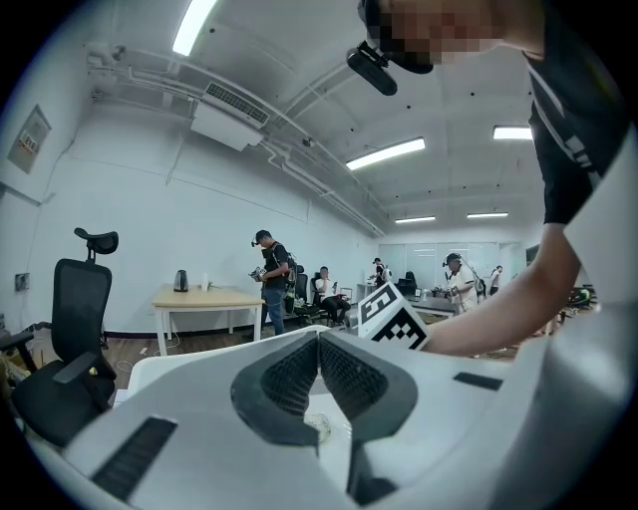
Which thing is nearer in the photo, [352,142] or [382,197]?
[352,142]

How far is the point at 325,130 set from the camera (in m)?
2.31

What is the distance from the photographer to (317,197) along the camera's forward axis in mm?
3637

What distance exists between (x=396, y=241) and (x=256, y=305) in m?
5.55

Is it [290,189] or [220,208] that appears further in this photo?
[290,189]

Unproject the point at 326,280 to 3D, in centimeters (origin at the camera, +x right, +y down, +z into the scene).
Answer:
(18.7, 53.7, 322.2)

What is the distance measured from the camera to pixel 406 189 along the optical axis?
397.9 cm

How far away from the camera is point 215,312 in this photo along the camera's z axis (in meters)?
1.98

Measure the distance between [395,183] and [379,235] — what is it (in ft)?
8.16

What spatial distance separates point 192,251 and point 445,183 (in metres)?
5.85

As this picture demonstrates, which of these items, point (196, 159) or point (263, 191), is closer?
point (196, 159)

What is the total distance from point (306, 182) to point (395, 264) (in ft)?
14.62

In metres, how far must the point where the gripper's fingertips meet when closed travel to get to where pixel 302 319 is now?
3.17

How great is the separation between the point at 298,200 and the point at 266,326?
8.776 feet

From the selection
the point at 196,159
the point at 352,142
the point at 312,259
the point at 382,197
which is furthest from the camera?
the point at 382,197

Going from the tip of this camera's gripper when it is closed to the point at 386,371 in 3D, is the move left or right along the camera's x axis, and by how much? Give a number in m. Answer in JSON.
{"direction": "right", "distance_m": 0.021}

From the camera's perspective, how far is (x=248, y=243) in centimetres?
237.7

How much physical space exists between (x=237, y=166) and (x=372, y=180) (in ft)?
10.99

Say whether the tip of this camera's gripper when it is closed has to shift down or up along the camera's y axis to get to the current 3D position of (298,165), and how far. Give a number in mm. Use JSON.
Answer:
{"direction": "up", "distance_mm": 1588}

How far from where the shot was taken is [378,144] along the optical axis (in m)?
2.50

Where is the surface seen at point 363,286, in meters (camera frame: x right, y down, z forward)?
(1.671, 1.131, 5.338)

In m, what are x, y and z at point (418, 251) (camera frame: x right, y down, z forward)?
(3.635, -0.152, 4.870)

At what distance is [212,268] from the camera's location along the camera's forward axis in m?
1.95

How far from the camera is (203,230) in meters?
1.84

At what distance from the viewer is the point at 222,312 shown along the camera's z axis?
2.06m

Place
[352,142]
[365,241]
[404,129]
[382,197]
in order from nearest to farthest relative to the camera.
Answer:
[404,129] → [352,142] → [382,197] → [365,241]

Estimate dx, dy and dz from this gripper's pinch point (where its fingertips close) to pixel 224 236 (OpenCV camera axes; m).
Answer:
(-1.424, -0.346, 1.965)
